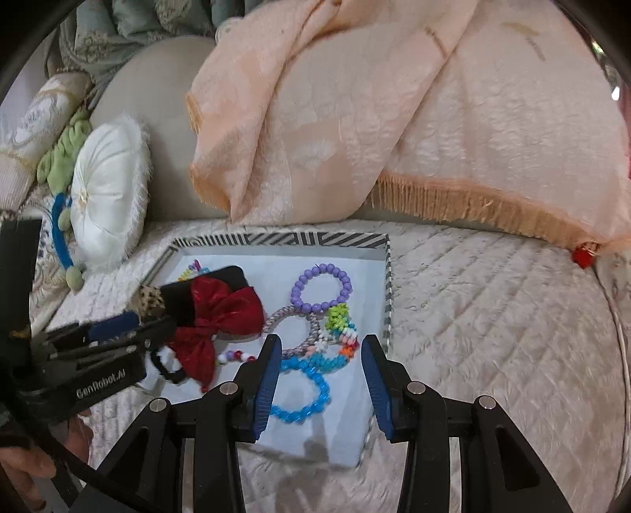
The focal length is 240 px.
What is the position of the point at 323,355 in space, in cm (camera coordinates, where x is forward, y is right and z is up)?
(20.9, 0.6, -6.7)

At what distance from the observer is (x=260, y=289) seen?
0.278m

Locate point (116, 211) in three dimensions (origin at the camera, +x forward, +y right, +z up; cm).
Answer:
(35.1, -40.2, 13.8)

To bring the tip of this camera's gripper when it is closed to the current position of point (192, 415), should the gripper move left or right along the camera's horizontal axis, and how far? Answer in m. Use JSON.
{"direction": "left", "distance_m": 0.044}

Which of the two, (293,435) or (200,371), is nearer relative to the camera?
(293,435)

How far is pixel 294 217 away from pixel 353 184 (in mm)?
105

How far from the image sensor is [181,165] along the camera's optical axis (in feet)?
1.360

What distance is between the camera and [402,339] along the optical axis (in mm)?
208

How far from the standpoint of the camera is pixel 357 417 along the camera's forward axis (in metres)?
0.167

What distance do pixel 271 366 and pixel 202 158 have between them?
1.138 feet

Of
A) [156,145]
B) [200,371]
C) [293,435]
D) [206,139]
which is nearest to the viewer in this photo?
[293,435]

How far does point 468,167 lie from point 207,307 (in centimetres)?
32.6

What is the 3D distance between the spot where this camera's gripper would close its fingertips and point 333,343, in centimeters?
9.1

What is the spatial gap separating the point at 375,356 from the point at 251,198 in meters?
0.344

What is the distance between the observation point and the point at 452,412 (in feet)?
0.215

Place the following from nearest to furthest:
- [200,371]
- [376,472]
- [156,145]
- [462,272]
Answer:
1. [376,472]
2. [200,371]
3. [462,272]
4. [156,145]

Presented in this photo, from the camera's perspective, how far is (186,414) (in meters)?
0.066

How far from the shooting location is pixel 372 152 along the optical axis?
0.245m

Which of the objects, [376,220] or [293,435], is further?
[376,220]

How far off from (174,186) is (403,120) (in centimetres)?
48.5

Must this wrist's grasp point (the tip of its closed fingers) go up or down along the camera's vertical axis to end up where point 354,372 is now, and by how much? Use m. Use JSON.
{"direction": "down", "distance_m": 0.041}

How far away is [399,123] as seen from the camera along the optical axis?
0.214 metres

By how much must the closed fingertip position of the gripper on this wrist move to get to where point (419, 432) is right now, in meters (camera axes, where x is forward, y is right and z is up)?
(-0.074, 0.028, -0.007)

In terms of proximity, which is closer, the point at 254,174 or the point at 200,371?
the point at 200,371

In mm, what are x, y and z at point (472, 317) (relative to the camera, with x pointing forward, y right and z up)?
(204, 153, -36)

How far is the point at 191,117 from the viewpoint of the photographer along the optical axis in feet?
1.059

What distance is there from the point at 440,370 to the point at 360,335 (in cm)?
8.1
